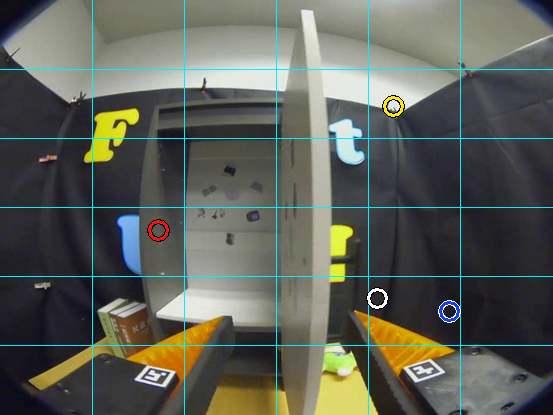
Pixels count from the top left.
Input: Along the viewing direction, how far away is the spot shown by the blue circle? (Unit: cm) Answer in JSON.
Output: {"estimate_cm": 78.1}
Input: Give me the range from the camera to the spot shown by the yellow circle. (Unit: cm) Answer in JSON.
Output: {"estimate_cm": 141.7}
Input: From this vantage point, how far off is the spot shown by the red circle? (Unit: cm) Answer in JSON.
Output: {"estimate_cm": 61.1}
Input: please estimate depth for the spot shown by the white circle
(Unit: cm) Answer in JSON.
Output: {"estimate_cm": 120.7}
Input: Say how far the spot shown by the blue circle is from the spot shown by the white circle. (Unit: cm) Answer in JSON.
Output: {"estimate_cm": 47.4}
